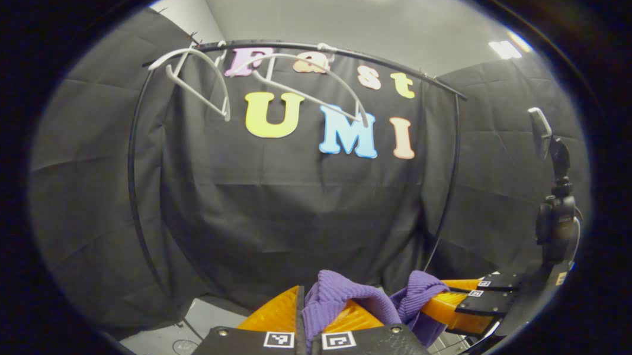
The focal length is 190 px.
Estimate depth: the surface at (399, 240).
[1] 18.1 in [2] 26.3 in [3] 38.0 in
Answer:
[3] 38.0 in
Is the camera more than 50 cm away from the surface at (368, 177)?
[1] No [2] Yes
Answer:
[2] Yes
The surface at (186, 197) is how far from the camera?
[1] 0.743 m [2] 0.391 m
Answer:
[1] 0.743 m
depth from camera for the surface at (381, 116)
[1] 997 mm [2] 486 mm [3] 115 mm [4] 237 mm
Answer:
[1] 997 mm
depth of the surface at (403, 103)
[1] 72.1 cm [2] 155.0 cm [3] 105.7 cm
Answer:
[3] 105.7 cm
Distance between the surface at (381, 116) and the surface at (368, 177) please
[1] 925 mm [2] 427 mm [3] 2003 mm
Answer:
[2] 427 mm
